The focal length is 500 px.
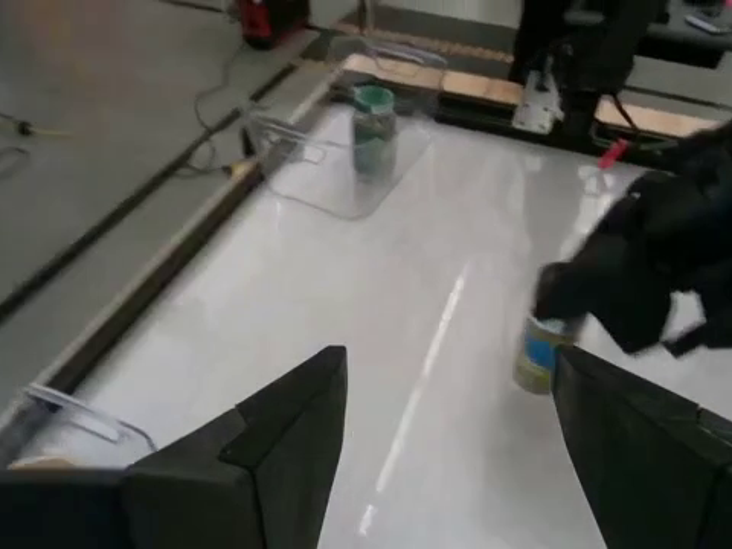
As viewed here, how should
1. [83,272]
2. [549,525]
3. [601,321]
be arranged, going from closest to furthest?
[601,321]
[549,525]
[83,272]

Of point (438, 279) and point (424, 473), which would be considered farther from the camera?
point (438, 279)

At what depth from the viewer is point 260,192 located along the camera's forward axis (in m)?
0.633

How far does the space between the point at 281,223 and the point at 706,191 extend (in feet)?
1.457

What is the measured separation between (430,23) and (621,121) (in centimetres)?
247.3

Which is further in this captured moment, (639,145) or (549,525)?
(639,145)

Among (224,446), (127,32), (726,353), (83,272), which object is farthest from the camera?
(127,32)

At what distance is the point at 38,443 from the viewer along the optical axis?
0.417 metres

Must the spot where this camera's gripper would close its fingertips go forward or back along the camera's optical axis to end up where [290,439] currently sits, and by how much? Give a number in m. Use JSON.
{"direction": "back", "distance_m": 0.038}

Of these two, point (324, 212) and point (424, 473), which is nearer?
point (424, 473)

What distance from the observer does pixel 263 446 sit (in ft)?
0.211

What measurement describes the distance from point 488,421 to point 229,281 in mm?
299

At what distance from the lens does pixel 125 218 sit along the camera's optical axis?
6.653ft

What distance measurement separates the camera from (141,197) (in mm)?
2118

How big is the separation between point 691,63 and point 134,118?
2.450 metres

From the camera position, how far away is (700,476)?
57mm

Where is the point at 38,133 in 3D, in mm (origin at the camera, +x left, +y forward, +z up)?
(1543, 2458, 668)

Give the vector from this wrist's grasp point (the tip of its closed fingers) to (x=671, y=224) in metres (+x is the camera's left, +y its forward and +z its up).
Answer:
(-0.154, 0.157, 0.048)

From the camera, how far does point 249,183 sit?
0.632 metres

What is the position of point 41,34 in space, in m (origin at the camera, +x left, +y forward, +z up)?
(1.983, 3.194, 1.476)

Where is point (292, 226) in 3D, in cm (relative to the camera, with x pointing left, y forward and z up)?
(8.6, 59.0, 5.6)

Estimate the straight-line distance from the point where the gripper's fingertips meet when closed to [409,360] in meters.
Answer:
0.357

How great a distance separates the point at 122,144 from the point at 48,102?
61.6cm

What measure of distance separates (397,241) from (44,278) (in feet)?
5.596

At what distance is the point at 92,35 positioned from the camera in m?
3.198

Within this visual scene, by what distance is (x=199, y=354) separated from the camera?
0.471 meters

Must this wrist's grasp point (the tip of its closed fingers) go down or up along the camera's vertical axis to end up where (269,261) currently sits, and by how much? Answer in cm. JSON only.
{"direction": "up", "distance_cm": 3.4}
